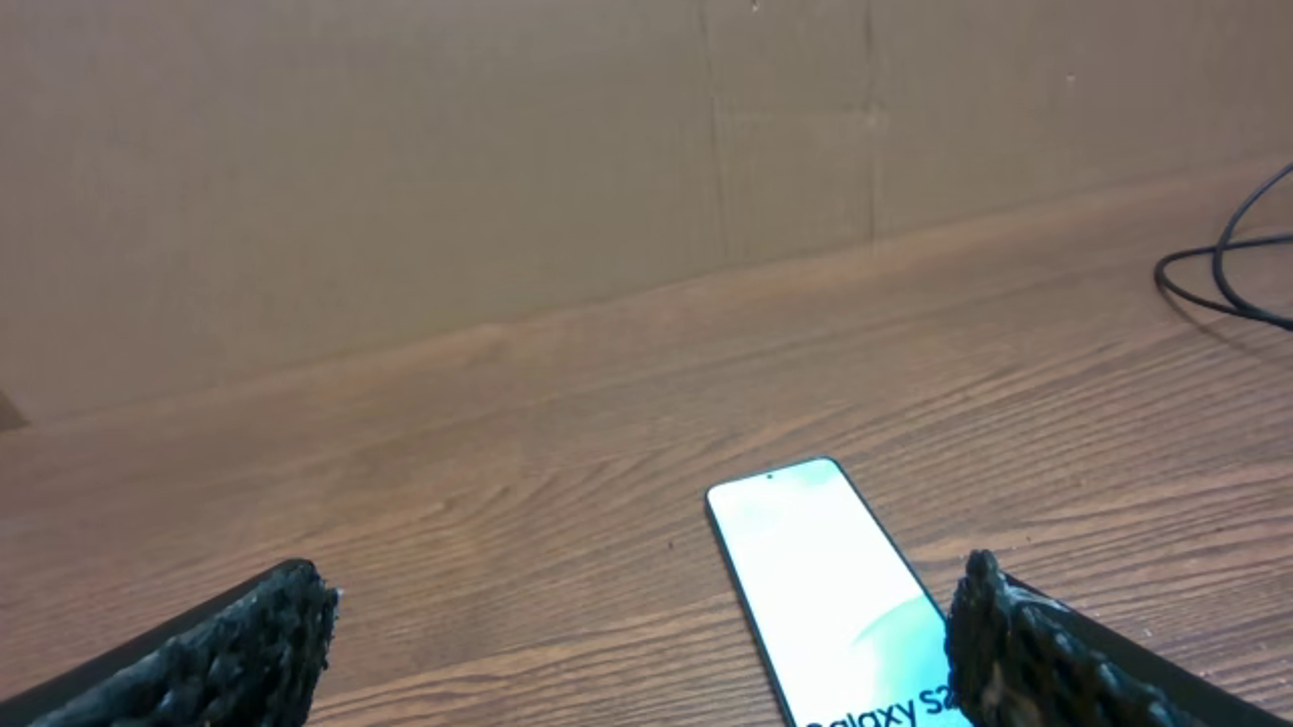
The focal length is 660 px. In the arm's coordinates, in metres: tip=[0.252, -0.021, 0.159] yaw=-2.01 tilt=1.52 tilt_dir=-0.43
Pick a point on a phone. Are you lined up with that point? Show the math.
Phone: pixel (841, 608)
Going straight down, the gripper lands: below the image
Offset right in the image: about 0.059 m
Offset up in the image: about 0.125 m
Image right, in the arm's axes = (cos(yaw), sin(yaw)) = (cos(-2.01), sin(-2.01)) = (-0.425, -0.905)
Image up, in the arm's axes = (-sin(yaw), cos(yaw)) = (0.905, -0.425)
Move = offset right * image right + offset up * image up = 0.059 * (-0.425, -0.905) + 0.125 * (0.905, -0.425) = (0.088, -0.107) m
Goal = tip + move = (0.252, -0.021) + (0.088, -0.107) = (0.340, -0.128) m
Length of the move = sqrt(0.088^2 + (-0.107)^2) = 0.139 m
Lined up (within 0.02 m)? 0.139 >= 0.02, so no
